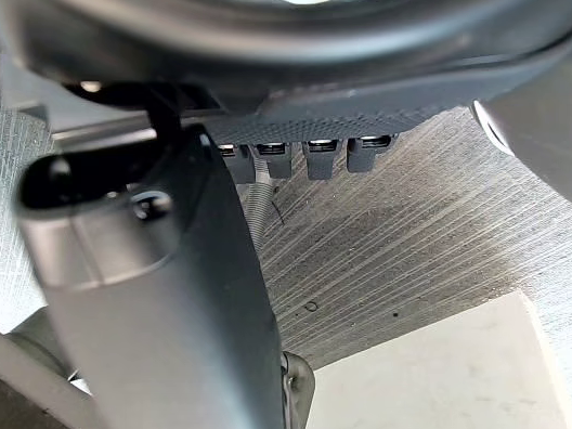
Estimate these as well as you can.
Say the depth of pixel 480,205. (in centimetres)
63.2 centimeters

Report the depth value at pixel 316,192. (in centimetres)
67.6 centimeters

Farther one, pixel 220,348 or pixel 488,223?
Pixel 488,223

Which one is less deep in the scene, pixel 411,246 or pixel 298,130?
Pixel 298,130

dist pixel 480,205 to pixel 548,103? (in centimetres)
66.3 centimeters

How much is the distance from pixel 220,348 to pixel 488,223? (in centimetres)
72.5 centimeters

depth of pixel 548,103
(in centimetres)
6.0 centimeters

